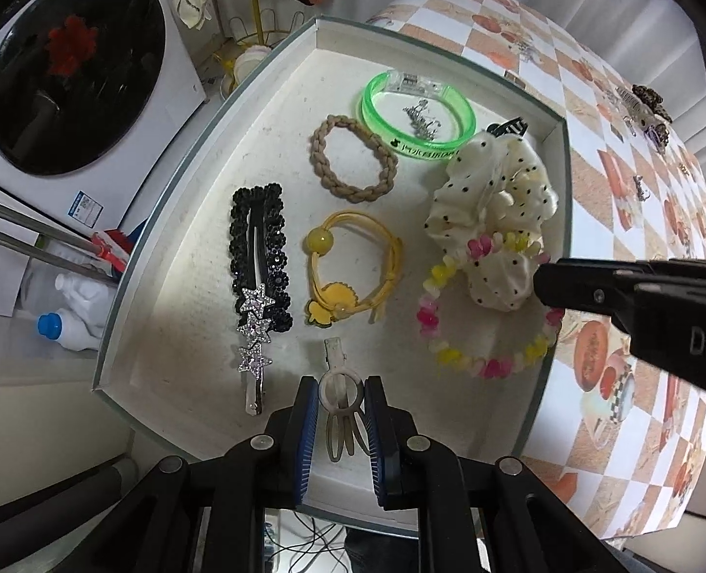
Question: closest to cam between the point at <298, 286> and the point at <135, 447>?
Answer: the point at <298, 286>

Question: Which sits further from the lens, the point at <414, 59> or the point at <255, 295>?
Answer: the point at <414, 59>

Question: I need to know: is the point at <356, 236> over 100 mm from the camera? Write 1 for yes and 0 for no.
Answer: 1

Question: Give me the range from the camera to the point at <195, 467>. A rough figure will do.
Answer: ~66 mm

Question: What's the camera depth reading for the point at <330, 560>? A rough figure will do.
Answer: ~569 mm

